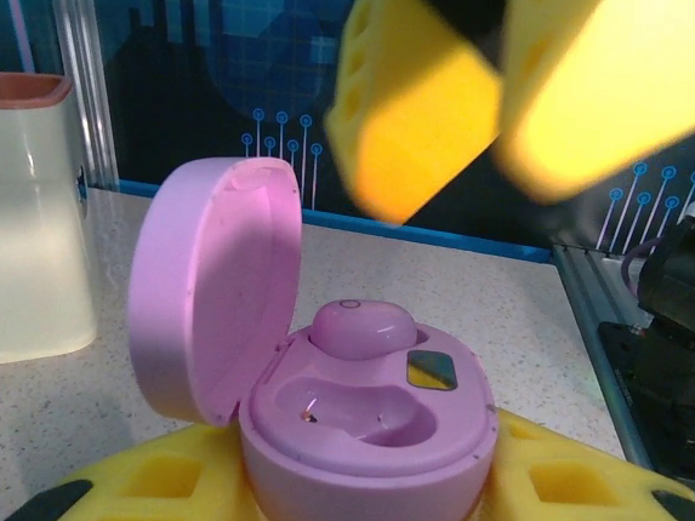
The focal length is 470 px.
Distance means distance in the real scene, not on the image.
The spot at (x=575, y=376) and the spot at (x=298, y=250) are 15.6 in apart.
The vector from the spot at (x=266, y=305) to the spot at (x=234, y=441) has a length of 1.1 in.
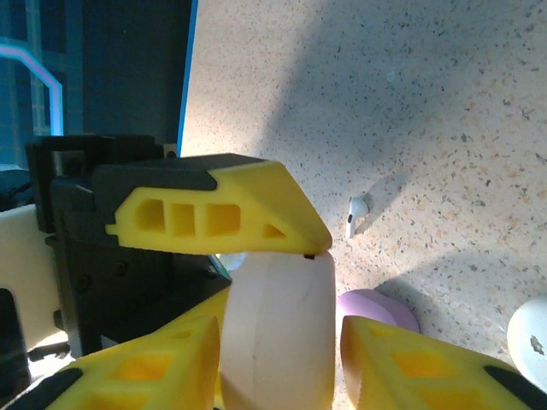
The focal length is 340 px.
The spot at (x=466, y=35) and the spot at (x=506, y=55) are 1.1 in apart.
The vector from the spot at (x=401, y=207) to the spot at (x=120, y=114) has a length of 22.9 in.
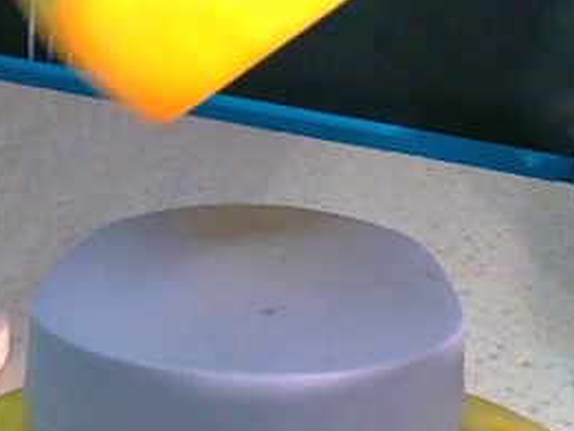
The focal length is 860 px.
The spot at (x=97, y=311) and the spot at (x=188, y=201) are 18.7 in apart.
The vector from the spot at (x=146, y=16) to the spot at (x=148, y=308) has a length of 1.1 in.
